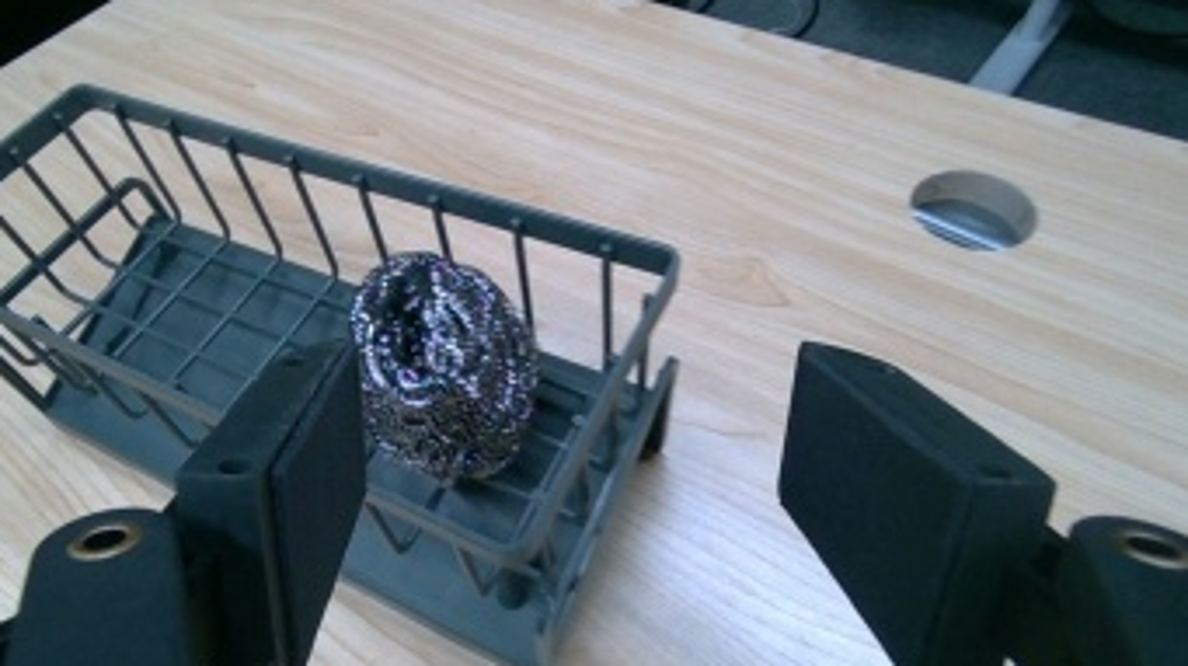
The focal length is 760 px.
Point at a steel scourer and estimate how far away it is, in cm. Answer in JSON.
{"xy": [447, 367], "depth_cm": 18.3}
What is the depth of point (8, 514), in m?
0.289
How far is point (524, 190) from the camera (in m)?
0.363
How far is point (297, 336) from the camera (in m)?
0.280
